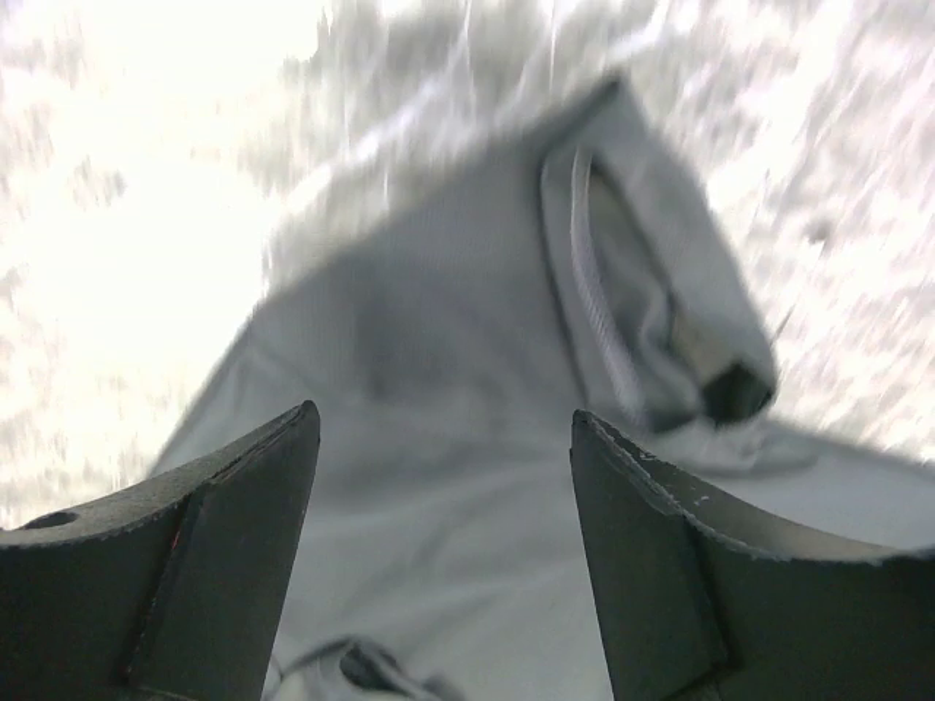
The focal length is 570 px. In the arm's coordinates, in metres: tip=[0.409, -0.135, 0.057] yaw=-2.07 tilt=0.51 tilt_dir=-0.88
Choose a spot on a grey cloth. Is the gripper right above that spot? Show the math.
Grey cloth: pixel (563, 281)
Going straight down, the gripper lands at: (420, 354)
Gap right in the image ≈ 0.047 m
Gap up in the image ≈ 0.023 m
Image right, in the arm's axes = (cos(yaw), sin(yaw)) = (cos(-2.07), sin(-2.07)) = (-0.479, -0.878)
Image up, in the arm's axes = (-sin(yaw), cos(yaw)) = (0.878, -0.479)
Move = gap right × image right + gap up × image up = 0.047 × (-0.479, -0.878) + 0.023 × (0.878, -0.479) = (-0.002, -0.052) m
Target = tip + move = (0.409, -0.135) + (-0.002, -0.052) = (0.407, -0.187) m
Length of the move = √((-0.002)² + (-0.052)²) = 0.052 m
Lined up (within 0.02 m)? 0.052 ≥ 0.02, so no
